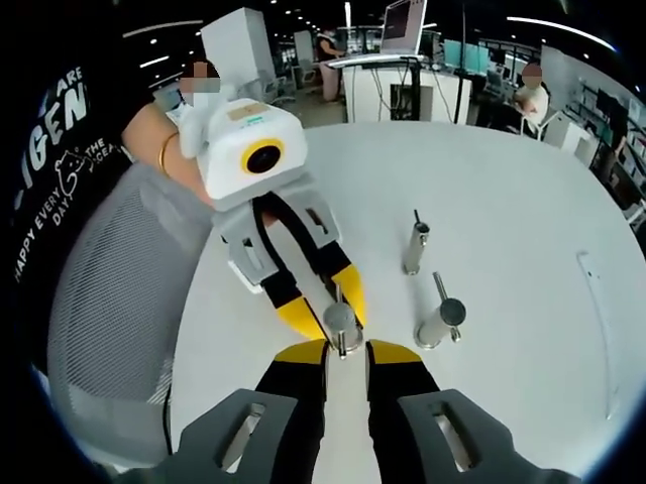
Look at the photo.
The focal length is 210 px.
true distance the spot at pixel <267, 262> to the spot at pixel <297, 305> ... 0.035 metres
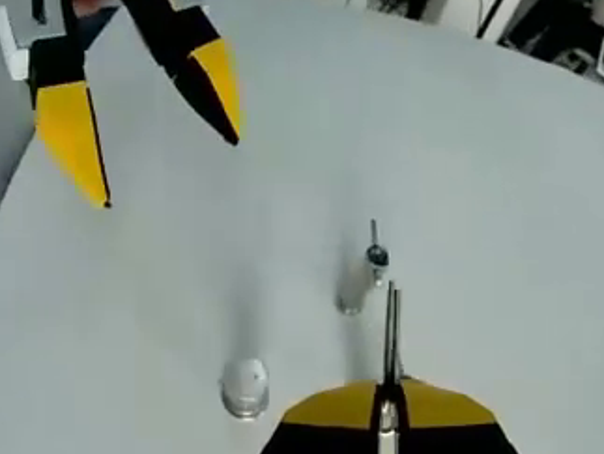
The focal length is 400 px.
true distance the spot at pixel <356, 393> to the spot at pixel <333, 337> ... 0.132 metres
